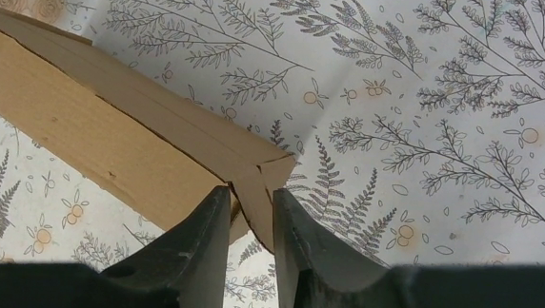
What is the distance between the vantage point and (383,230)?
26.9 centimetres

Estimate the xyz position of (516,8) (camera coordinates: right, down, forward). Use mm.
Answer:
(150, -90, 257)

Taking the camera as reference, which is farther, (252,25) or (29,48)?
(252,25)

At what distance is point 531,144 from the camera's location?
25.4 centimetres

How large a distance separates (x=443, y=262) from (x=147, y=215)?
0.598 ft

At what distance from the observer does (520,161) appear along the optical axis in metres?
0.255

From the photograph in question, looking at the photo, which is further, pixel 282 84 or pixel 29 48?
pixel 282 84

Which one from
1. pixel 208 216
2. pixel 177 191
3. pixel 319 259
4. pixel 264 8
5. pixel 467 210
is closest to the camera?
pixel 319 259

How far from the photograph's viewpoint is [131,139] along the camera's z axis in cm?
20.1

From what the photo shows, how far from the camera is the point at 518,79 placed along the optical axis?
256mm

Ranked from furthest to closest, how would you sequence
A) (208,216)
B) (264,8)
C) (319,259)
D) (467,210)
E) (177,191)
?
(264,8), (467,210), (177,191), (208,216), (319,259)

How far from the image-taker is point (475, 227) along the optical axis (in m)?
0.259

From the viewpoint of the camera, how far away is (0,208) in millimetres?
323

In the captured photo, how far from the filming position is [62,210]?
31.2cm

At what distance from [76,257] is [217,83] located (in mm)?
172

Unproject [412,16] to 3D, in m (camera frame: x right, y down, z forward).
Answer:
(0.090, -0.089, 0.268)

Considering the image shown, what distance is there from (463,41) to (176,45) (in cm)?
19.4

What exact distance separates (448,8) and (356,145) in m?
0.105

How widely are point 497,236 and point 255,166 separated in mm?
163

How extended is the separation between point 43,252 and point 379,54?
0.291m

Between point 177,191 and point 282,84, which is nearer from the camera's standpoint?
point 177,191

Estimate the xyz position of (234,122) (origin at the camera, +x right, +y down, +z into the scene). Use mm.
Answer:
(-27, -22, 288)

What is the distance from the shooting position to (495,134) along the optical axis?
0.846 ft
